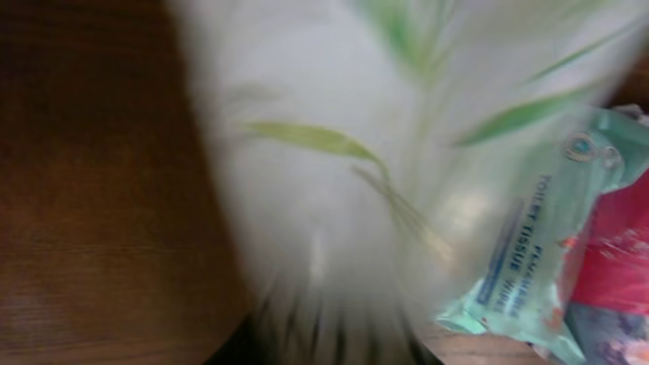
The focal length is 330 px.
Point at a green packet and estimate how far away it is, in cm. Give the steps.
Position in the image: (589, 161)
Edge pixels: (511, 337), (581, 124)
Size in pixels = √((581 − 511)² + (337 − 124)²) = 224 px
Real size ≈ 9.9 cm
Distance = focal length × real size ÷ size in pixels = 330 × 9.9 ÷ 224 = 14.6 cm
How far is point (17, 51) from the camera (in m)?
0.143
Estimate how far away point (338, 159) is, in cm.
16.9
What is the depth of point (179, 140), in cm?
15.6
